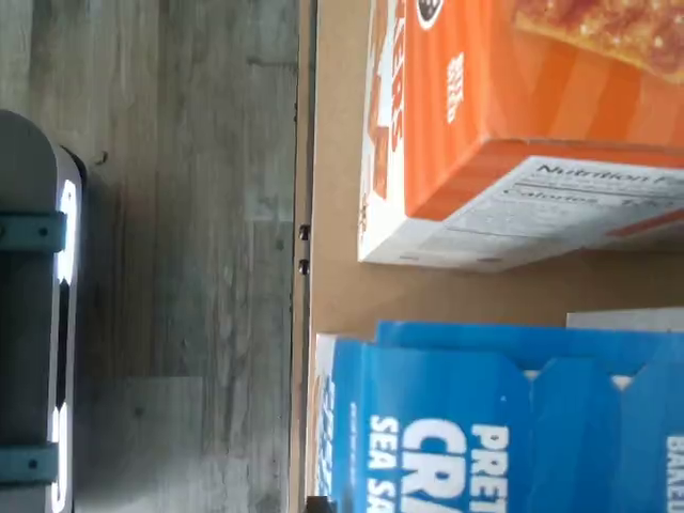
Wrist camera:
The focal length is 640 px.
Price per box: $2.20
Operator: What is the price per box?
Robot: $2.20
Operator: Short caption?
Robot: Snack boxes above a wood-look floor
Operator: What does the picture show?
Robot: An orange box and a blue box sit on a tan surface, with a grey wood-look floor and a rounded grey object with teal brackets to the left.
Operator: Determine whether the spot at pixel (625, 52) is located at a distance greater than 5 centimeters from the camera. (yes/no)
Robot: yes
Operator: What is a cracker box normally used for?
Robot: It is used to package and store crackers.
Operator: Distance from camera to the spot at pixel (556, 117): does it exceed 7 centimeters? (yes/no)
Robot: yes
Operator: Give the depth of the orange box located at (513, 117) relative to the camera.
Robot: approximately 11.8 centimeters
Operator: Find the distance between the spot at pixel (478, 185) and the camera.
Robot: approximately 15.0 centimeters
